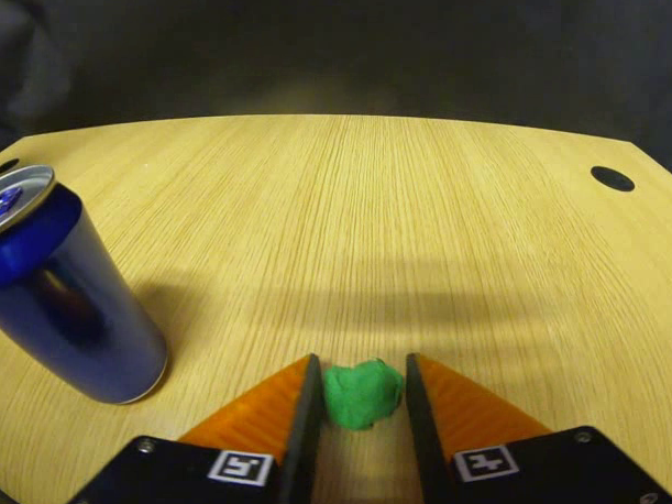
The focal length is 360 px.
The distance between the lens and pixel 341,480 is 110 mm.
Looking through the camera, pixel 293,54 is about 314 mm away.
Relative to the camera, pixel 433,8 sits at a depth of 251 mm.
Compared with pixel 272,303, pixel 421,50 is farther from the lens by 113 mm.
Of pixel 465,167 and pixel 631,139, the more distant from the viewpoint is pixel 631,139.
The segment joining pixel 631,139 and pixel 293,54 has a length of 472 mm.
